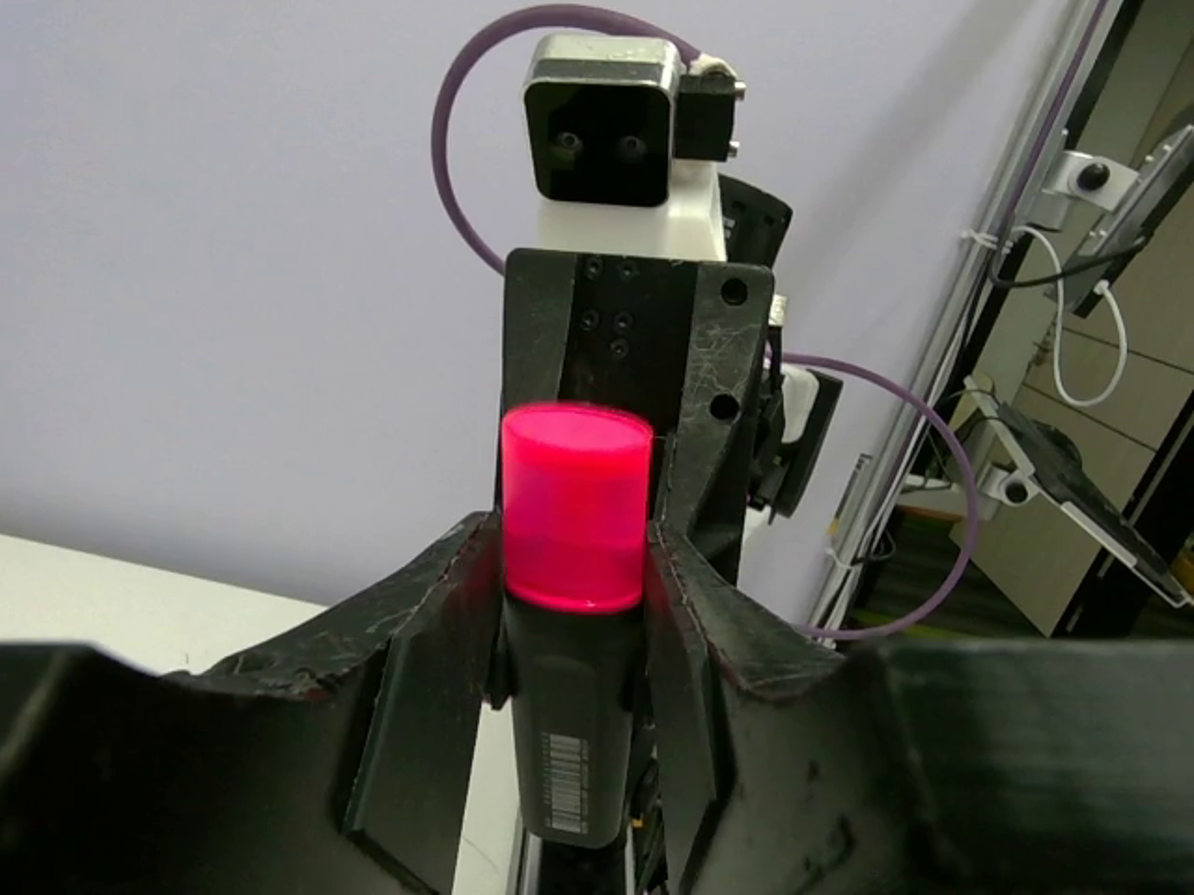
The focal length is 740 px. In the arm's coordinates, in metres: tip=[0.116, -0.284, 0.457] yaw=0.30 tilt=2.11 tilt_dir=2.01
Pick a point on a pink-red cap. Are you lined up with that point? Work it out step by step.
Pink-red cap: pixel (573, 457)
Where the gripper would land, going straight down: (519, 728)
Error right in the picture ~ -0.003 m
Error up in the picture ~ -0.022 m, after correcting for the viewing angle (in raw pixels, the point is above the landing spot)
Picture right, in the arm's axes = (cos(yaw), sin(yaw)) = (cos(0.30), sin(0.30)) = (0.955, 0.296)
Picture up, in the arm's axes = (-sin(yaw), cos(yaw)) = (-0.296, 0.955)
Move = error right * picture right + error up * picture up = -0.003 * (0.955, 0.296) + (-0.022) * (-0.296, 0.955) = (0.004, -0.022) m
New position = tip + move = (0.116, -0.284) + (0.004, -0.022) = (0.120, -0.306) m
Distance to move = sqrt(0.004**2 + (-0.022)**2) = 0.022 m
Lined up (within 0.02 m)? 0.022 >= 0.02, so no
